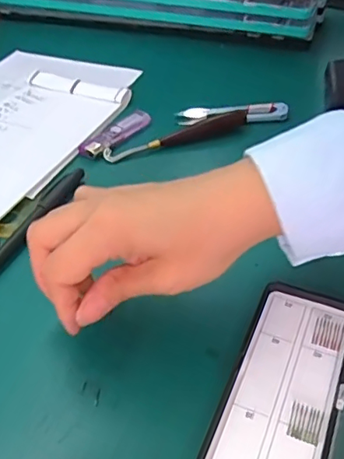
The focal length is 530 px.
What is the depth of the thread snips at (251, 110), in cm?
49.2
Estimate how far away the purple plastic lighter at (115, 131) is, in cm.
47.2
